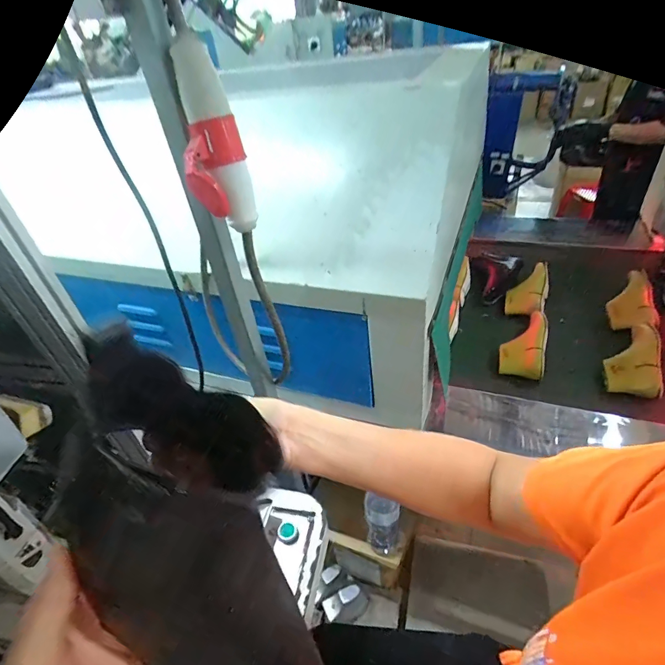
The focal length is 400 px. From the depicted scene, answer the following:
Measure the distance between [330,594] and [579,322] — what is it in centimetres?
101.7

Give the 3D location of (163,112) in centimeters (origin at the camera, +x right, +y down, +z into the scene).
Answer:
(-18.9, -24.6, 44.6)

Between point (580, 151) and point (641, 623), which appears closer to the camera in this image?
point (641, 623)

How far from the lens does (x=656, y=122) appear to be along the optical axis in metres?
1.337

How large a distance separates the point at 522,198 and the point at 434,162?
2324mm

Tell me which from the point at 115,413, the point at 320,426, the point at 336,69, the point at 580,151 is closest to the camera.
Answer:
the point at 320,426

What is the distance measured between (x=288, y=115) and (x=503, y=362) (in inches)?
32.88

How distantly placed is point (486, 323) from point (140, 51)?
0.989 metres

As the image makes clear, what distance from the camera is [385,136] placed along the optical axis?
34.31 inches

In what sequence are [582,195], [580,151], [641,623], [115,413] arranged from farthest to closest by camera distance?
[582,195], [580,151], [115,413], [641,623]

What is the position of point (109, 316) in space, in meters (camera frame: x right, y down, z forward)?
(-0.516, -0.036, 0.921)

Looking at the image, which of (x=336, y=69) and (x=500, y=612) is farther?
(x=500, y=612)

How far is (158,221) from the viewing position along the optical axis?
2.276ft

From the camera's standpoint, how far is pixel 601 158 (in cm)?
183.9

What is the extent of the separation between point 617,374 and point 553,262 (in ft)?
1.246

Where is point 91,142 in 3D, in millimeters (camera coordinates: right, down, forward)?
(-378, -297, 625)

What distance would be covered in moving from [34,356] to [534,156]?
2372 mm

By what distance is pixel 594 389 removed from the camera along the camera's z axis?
0.990 meters

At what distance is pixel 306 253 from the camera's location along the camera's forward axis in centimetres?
70.8

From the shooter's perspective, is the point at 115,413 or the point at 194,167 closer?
the point at 194,167

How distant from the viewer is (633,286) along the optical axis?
1.054 meters

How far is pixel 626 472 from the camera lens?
280 mm

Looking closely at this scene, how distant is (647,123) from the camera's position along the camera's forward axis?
1.342 metres
